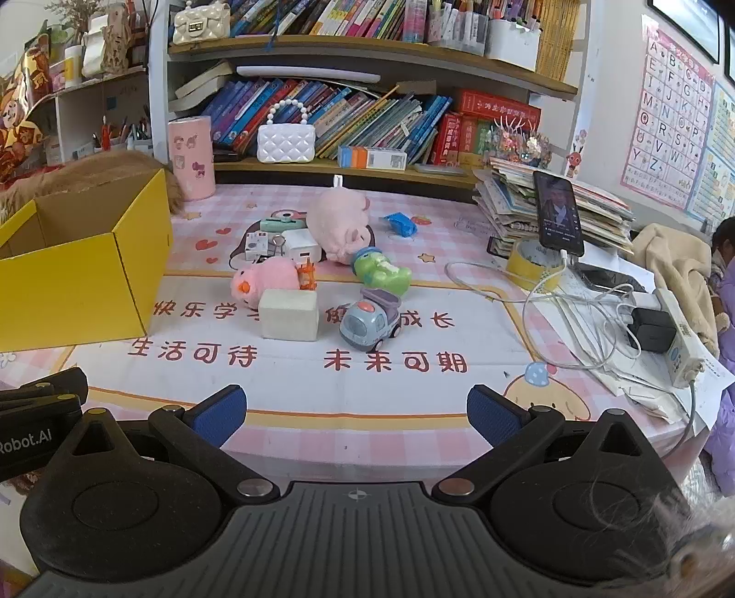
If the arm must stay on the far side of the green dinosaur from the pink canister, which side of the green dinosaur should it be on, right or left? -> Right
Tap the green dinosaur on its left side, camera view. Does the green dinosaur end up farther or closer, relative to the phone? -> Closer
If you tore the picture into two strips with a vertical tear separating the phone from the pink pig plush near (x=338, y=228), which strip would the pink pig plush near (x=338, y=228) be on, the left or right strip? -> Left
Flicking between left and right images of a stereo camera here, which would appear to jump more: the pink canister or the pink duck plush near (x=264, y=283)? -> The pink duck plush
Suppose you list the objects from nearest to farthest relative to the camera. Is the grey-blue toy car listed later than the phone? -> No
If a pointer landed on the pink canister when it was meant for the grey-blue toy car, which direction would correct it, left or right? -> Right
